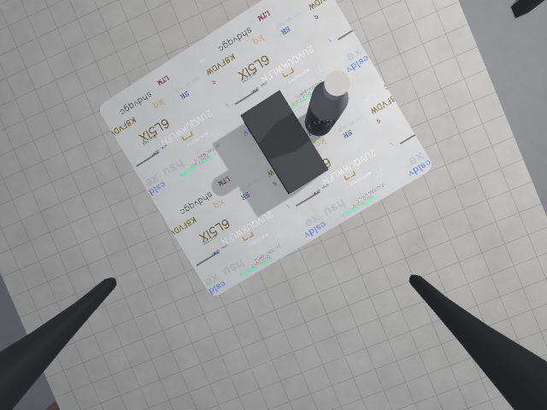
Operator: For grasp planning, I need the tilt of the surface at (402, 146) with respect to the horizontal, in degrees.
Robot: Around 0 degrees.
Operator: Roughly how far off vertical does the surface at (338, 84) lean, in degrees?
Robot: Around 90 degrees.
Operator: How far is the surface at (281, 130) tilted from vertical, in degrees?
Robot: Around 90 degrees.
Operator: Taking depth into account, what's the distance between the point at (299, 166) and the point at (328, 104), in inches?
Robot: Around 4.3 inches.
